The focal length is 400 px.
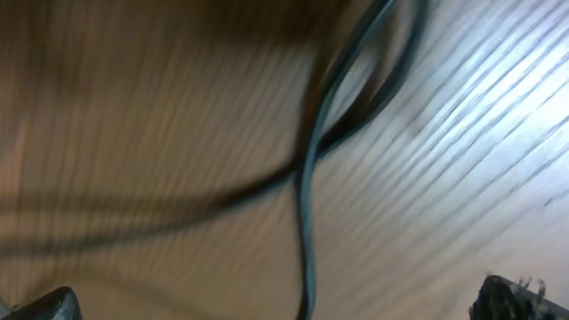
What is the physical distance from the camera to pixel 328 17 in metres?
0.110

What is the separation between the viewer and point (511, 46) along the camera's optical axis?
10.9 cm

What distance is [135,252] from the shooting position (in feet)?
0.575

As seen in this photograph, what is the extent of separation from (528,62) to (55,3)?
0.137 m

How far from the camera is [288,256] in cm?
16.4

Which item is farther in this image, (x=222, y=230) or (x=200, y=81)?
(x=222, y=230)

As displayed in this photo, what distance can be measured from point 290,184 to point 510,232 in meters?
0.080

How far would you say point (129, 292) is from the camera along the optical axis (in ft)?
0.635

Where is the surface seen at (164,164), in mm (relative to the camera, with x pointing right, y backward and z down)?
(-45, -145, 2)

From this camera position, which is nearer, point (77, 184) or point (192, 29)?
point (192, 29)

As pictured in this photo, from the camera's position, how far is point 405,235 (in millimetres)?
149

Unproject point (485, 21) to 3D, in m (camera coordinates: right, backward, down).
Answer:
(0.052, -0.106, -0.036)

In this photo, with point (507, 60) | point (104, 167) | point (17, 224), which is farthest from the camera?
point (17, 224)

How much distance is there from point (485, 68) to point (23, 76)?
5.79 inches

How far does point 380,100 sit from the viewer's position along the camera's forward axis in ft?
0.399

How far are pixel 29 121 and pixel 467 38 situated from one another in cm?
14.9

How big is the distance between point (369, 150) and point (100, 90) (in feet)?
0.304

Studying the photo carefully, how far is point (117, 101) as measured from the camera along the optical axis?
13.3 centimetres

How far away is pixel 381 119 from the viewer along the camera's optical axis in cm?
12.5

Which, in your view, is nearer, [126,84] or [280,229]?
[126,84]

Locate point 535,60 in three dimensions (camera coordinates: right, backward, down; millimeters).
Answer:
(68, -110, -27)

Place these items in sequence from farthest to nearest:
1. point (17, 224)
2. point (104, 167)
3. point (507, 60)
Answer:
point (17, 224) > point (104, 167) > point (507, 60)

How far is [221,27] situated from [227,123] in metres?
0.031
